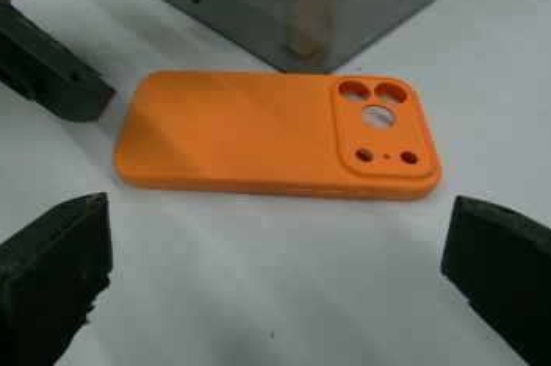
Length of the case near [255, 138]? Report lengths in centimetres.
14.8 centimetres
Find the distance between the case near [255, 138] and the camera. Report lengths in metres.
0.163 metres
